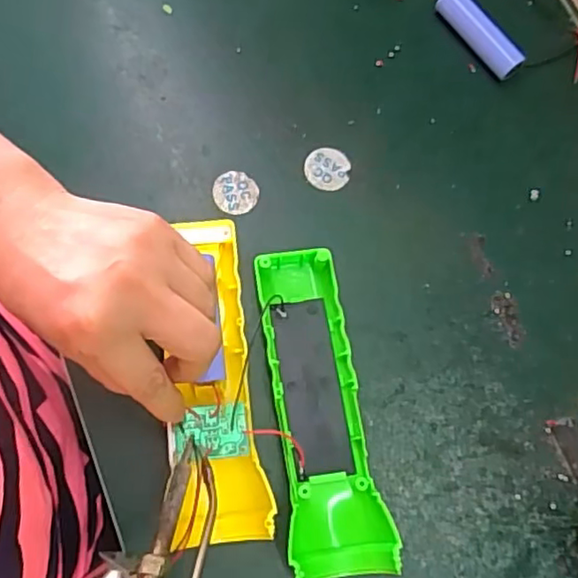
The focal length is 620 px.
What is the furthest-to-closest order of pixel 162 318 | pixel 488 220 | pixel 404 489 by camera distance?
pixel 488 220 > pixel 404 489 > pixel 162 318

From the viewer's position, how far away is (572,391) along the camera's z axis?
35.1 centimetres

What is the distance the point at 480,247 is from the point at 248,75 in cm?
17.5

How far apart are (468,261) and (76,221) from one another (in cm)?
22.2

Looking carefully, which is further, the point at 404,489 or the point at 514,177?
the point at 514,177

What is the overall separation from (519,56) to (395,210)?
12.4cm

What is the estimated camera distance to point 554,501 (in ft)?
1.103

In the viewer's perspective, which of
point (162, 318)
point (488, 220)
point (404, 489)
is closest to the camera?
point (162, 318)

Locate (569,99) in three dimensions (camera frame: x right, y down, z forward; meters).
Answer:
(0.176, -0.120, 0.397)

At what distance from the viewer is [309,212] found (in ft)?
1.187

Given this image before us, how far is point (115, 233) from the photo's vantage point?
0.248 meters

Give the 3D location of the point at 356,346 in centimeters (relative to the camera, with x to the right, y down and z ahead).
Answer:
(3.7, 3.1, 34.6)

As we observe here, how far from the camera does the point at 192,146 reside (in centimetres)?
36.6

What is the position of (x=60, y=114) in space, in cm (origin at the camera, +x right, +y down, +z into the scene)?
(-13.8, -10.5, 36.1)

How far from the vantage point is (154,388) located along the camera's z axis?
0.260m

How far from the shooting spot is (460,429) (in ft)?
1.120

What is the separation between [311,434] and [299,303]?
69 millimetres

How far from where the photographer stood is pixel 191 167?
36.2 cm

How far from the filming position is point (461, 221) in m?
0.370

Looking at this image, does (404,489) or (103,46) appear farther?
(103,46)

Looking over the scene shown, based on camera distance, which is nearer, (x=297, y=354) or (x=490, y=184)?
(x=297, y=354)

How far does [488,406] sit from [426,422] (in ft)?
0.116

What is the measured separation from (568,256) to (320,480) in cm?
19.2
